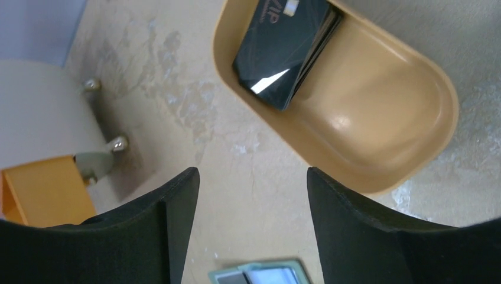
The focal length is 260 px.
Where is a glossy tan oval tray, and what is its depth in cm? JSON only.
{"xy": [367, 121], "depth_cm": 20.1}
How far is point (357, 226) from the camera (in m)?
0.081
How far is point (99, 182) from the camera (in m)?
0.598
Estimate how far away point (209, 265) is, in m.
0.397
